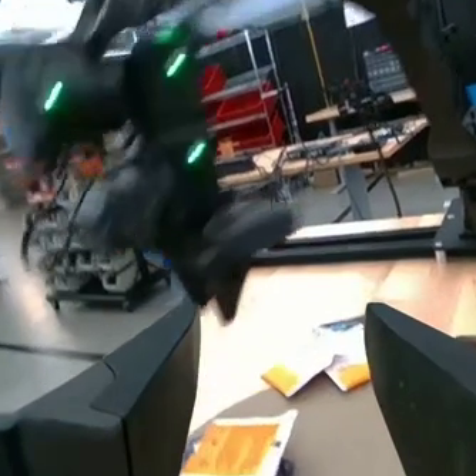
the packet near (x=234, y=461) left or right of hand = Left
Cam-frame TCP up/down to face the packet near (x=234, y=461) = Down
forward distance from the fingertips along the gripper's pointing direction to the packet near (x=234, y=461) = 16.5cm
